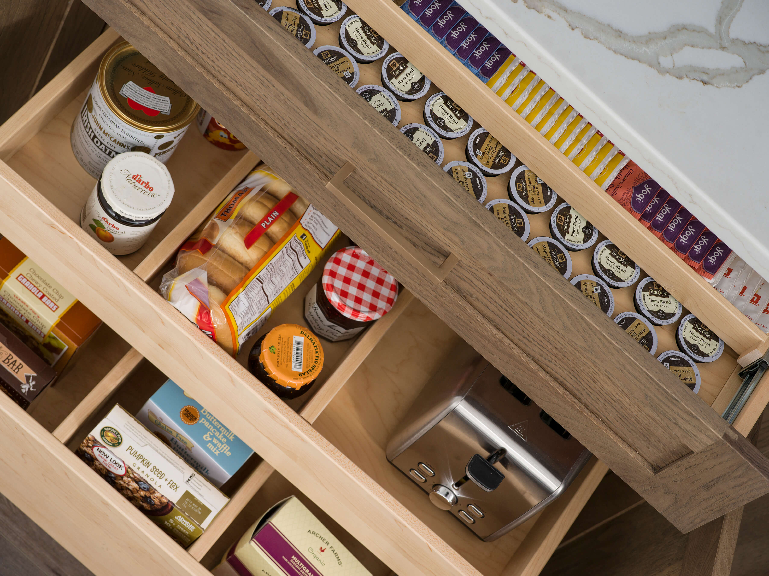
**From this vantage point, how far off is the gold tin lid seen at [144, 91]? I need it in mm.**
764 millimetres

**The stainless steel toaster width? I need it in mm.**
182 millimetres

